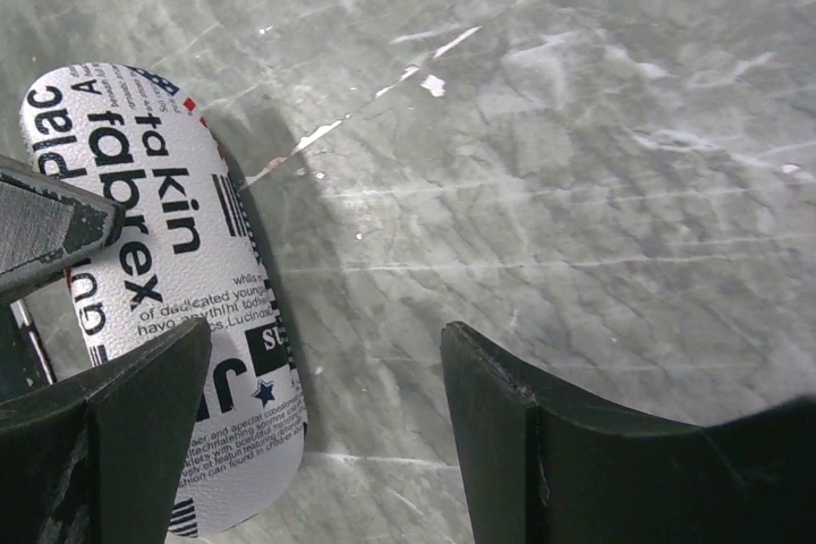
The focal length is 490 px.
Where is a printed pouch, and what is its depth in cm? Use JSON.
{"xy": [161, 261], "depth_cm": 14.9}
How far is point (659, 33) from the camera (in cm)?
14.3
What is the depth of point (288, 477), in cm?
16.6
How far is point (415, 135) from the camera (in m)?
0.177
